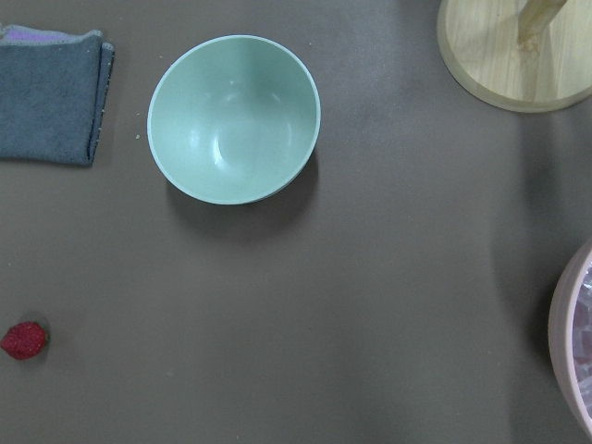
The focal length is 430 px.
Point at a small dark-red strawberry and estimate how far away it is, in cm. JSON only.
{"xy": [23, 341], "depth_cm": 35.2}
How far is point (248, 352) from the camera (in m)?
0.354
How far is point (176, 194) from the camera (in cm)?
38.2
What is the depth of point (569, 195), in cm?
34.0
